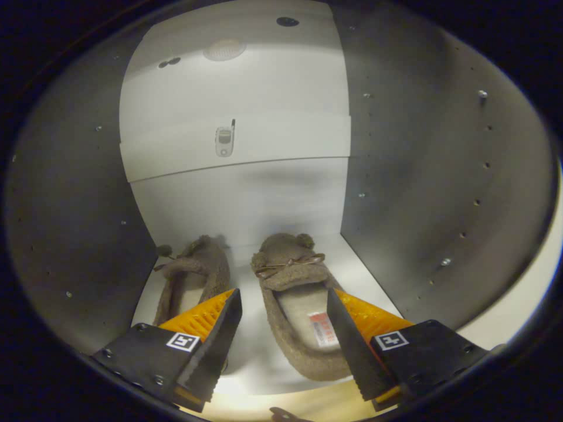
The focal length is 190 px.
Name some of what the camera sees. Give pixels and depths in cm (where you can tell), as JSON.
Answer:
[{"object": "shoe cabinet", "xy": [426, 176], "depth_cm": 12.8}, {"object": "white shelf", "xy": [238, 149], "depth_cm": 24.6}, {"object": "pale wooden floor strip", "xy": [321, 404]}]

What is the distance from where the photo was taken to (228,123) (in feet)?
0.740

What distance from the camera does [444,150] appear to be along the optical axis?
0.101 m

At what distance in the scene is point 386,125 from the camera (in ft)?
0.546

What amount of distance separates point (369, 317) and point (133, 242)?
1.028 ft

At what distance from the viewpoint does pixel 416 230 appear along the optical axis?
0.491ft

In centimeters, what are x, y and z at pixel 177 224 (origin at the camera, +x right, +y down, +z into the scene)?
(-17.2, 2.3, 28.6)

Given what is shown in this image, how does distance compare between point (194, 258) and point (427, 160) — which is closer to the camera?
point (427, 160)

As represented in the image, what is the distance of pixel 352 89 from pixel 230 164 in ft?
0.701

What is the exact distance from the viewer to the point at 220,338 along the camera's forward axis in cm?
8.0

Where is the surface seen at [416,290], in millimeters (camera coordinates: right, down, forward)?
(137, 92, 145)

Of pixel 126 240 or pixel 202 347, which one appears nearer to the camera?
pixel 202 347

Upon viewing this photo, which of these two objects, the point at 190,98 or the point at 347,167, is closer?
the point at 190,98

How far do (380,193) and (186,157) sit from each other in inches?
10.20

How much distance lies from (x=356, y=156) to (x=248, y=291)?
256mm

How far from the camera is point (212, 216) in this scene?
0.290 meters

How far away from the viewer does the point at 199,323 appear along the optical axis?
0.085 meters

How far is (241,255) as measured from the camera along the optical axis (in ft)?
0.982
